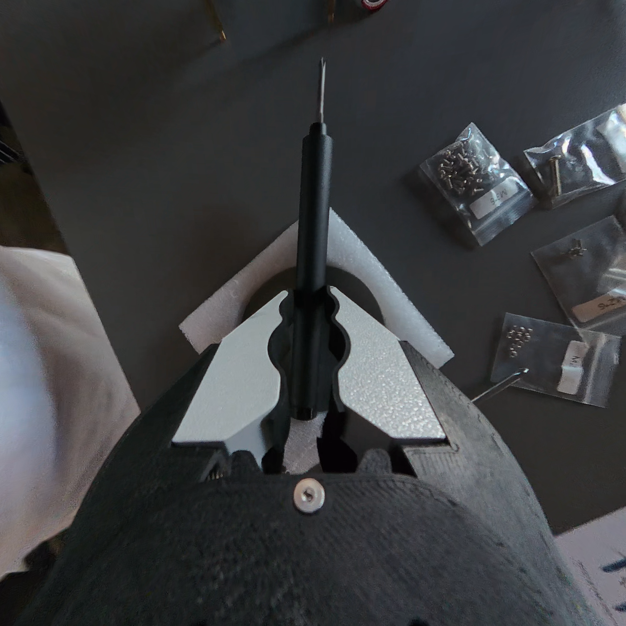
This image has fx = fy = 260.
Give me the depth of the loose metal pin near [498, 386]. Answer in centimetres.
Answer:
Maybe 15.3 centimetres.
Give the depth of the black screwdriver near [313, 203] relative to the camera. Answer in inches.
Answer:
About 5.3 inches.
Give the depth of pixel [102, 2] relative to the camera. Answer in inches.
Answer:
It's 7.1 inches away.
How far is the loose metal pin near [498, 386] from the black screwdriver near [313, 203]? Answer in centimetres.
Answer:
That's roughly 14.7 centimetres.
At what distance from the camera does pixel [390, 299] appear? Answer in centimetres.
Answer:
The camera is 15.9 centimetres from pixel [390, 299].
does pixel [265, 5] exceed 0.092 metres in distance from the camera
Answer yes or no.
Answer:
yes
